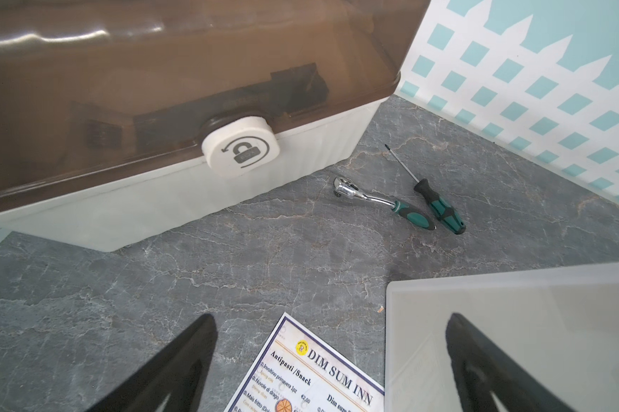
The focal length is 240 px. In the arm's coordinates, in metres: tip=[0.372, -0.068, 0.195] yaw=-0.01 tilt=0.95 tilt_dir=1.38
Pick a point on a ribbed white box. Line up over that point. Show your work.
Ribbed white box: pixel (151, 193)
Where the gripper would land: (288, 322)
Error right in the picture ≈ -0.118 m
Error up in the picture ≈ 0.084 m
Picture right, in the arm's axes = (cos(yaw), sin(yaw)) = (cos(-0.01), sin(-0.01)) = (1.000, -0.010)
Picture up, in the arm's axes = (-sin(yaw), cos(yaw)) = (0.010, 1.000)
Move = error right × picture right + error up × picture up = -0.118 × (1.000, -0.010) + 0.084 × (0.010, 1.000) = (-0.117, 0.085) m
Goal = tip + move = (0.372, -0.068) + (-0.117, 0.085) = (0.255, 0.017) m
Length of the move = √((-0.117)² + 0.085²) = 0.145 m
Lined up already (within 0.02 m)? 0.145 ≥ 0.02, so no
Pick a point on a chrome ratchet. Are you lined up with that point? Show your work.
Chrome ratchet: pixel (367, 197)
Where the gripper would land: (288, 322)
Error right in the picture ≈ 0.096 m
Error up in the picture ≈ 0.140 m
Picture right, in the arm's axes = (cos(yaw), sin(yaw)) = (cos(-0.01), sin(-0.01)) = (1.000, -0.010)
Picture up, in the arm's axes = (-sin(yaw), cos(yaw)) = (0.010, 1.000)
Move = error right × picture right + error up × picture up = 0.096 × (1.000, -0.010) + 0.140 × (0.010, 1.000) = (0.097, 0.139) m
Goal = tip + move = (0.372, -0.068) + (0.097, 0.139) = (0.469, 0.071) m
Length of the move = √(0.097² + 0.139²) = 0.169 m
Lined up (within 0.02 m)? 0.169 ≥ 0.02, so no
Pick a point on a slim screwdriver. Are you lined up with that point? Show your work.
Slim screwdriver: pixel (439, 207)
Where the gripper would land: (288, 322)
Error right in the picture ≈ 0.199 m
Error up in the picture ≈ 0.133 m
Picture right, in the arm's axes = (cos(yaw), sin(yaw)) = (cos(-0.01), sin(-0.01)) = (1.000, -0.010)
Picture up, in the arm's axes = (-sin(yaw), cos(yaw)) = (0.010, 1.000)
Move = error right × picture right + error up × picture up = 0.199 × (1.000, -0.010) + 0.133 × (0.010, 1.000) = (0.200, 0.131) m
Goal = tip + move = (0.372, -0.068) + (0.200, 0.131) = (0.572, 0.063) m
Length of the move = √(0.200² + 0.131²) = 0.239 m
Lined up (within 0.02 m)? 0.239 ≥ 0.02, so no
